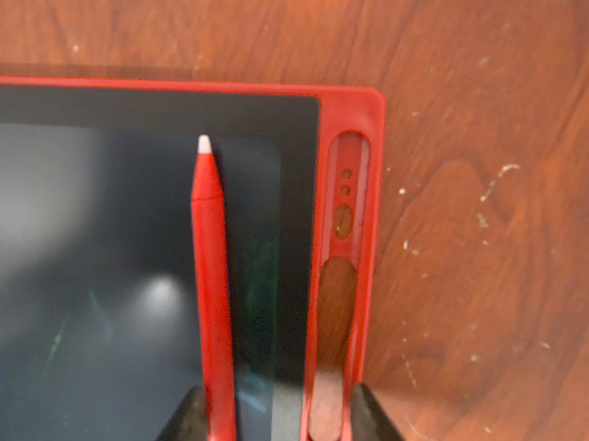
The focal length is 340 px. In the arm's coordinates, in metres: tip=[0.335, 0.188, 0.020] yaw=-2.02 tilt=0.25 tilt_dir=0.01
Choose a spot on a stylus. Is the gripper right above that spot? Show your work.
Stylus: pixel (213, 293)
Where the gripper would land: (290, 391)
Error right in the image ≈ -0.020 m
Error up in the image ≈ 0.030 m
Image right, in the arm's axes = (cos(yaw), sin(yaw)) = (cos(-2.02), sin(-2.02)) = (-0.434, -0.901)
Image up, in the arm's axes = (-sin(yaw), cos(yaw)) = (0.901, -0.434)
Move = error right × image right + error up × image up = -0.020 × (-0.434, -0.901) + 0.030 × (0.901, -0.434) = (0.036, 0.005) m
New position = tip + move = (0.335, 0.188) + (0.036, 0.005) = (0.371, 0.193) m
Distance to move = √(0.036² + 0.005²) = 0.036 m
Lined up (within 0.02 m)? 0.036 ≥ 0.02, so no
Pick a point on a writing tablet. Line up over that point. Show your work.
Writing tablet: pixel (20, 229)
Where the gripper would land: (290, 391)
Error right in the image ≈ -0.079 m
Error up in the image ≈ 0.043 m
Image right, in the arm's axes = (cos(yaw), sin(yaw)) = (cos(-2.02), sin(-2.02)) = (-0.434, -0.901)
Image up, in the arm's axes = (-sin(yaw), cos(yaw)) = (0.901, -0.434)
Move = error right × image right + error up × image up = -0.079 × (-0.434, -0.901) + 0.043 × (0.901, -0.434) = (0.073, 0.053) m
New position = tip + move = (0.335, 0.188) + (0.073, 0.053) = (0.408, 0.241) m
Distance to move = √(0.073² + 0.053²) = 0.090 m
Already lined up (within 0.02 m)? 0.090 ≥ 0.02, so no
